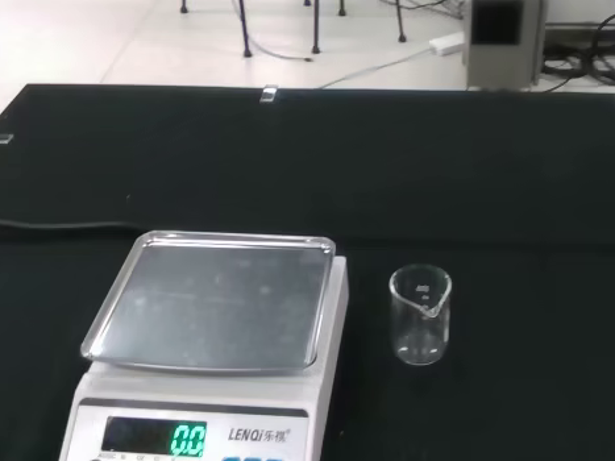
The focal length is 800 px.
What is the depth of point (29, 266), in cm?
81.7
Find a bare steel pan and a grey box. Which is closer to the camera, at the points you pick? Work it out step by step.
Bare steel pan: at (213, 298), depth ≈ 67.7 cm
Grey box: at (503, 17), depth ≈ 232.8 cm
Comparison: 67.7 < 232.8
Closer: bare steel pan
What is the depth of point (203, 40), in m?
2.892
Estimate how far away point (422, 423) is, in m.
0.663
